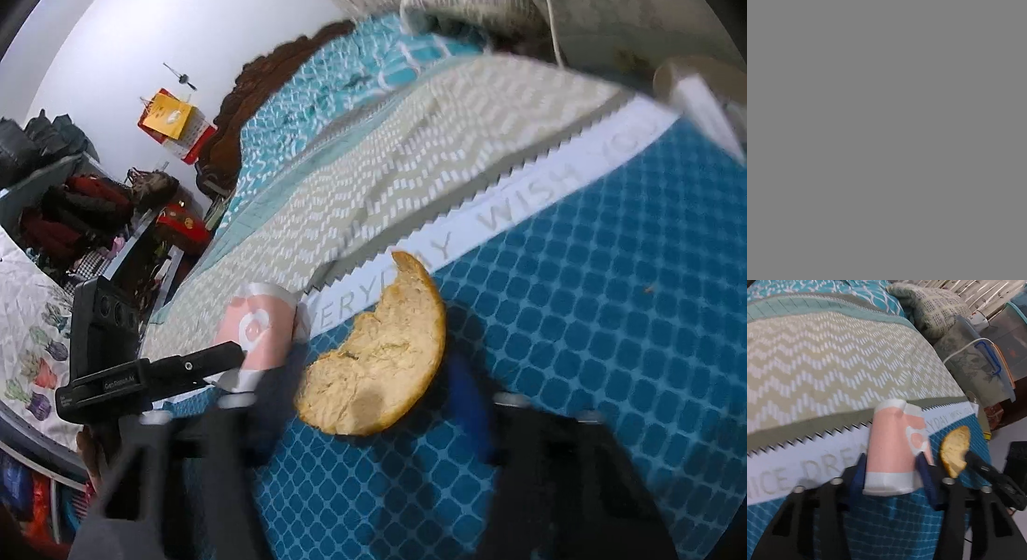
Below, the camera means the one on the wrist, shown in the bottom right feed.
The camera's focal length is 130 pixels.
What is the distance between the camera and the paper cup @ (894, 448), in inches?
Around 4.4 in.
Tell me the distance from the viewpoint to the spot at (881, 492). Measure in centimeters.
Around 9.4 cm.
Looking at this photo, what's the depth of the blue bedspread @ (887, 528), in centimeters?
Around 10.3 cm.
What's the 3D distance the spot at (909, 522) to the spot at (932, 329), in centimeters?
Around 66.4 cm.
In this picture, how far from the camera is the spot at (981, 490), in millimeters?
Around 57 mm.
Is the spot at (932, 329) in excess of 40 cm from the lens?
Yes.
